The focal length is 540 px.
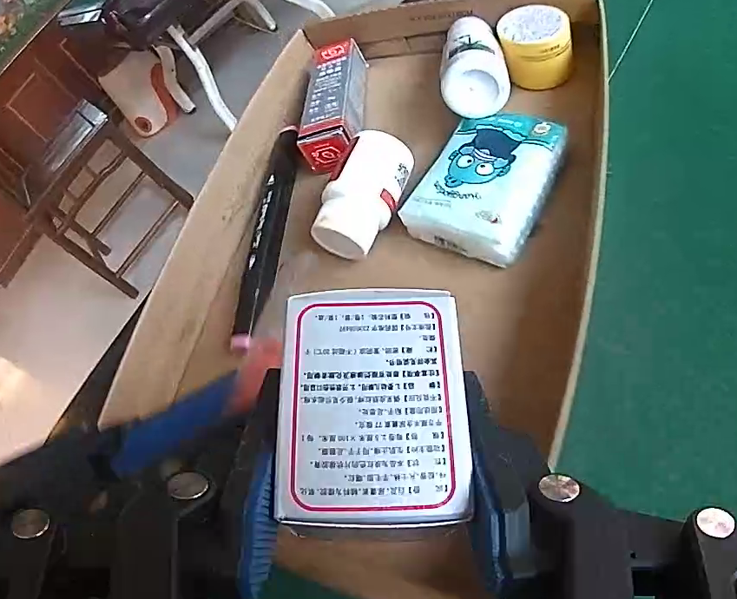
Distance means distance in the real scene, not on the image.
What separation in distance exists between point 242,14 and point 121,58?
63.0 cm

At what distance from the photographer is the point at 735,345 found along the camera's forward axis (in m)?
0.166

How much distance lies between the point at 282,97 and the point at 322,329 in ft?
0.866

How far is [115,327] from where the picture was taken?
1645 millimetres

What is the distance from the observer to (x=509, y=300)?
0.214 m

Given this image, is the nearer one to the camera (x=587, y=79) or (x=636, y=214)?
(x=636, y=214)

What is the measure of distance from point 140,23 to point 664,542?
5.049ft

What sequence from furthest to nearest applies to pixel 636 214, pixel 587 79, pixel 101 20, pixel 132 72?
pixel 132 72, pixel 101 20, pixel 587 79, pixel 636 214

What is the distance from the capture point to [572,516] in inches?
2.86

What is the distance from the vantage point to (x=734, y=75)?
213 millimetres

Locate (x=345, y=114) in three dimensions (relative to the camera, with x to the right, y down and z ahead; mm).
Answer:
(-13, -98, 272)

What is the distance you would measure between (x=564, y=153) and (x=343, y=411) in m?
0.185

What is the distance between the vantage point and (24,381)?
1799 millimetres

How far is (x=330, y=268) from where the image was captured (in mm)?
260

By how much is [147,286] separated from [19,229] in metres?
1.256

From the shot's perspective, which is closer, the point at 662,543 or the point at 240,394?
the point at 662,543

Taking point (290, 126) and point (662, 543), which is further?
point (290, 126)

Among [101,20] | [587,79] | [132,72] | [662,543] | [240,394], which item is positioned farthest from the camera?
[132,72]

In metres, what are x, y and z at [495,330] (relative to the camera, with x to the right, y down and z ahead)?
(0.051, 0.013, 0.210)

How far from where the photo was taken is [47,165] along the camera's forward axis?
1478 millimetres

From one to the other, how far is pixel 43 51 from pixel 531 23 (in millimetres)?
2711

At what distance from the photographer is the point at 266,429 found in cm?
9.5

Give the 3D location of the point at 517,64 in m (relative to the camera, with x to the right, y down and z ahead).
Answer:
(0.079, -0.121, 0.252)
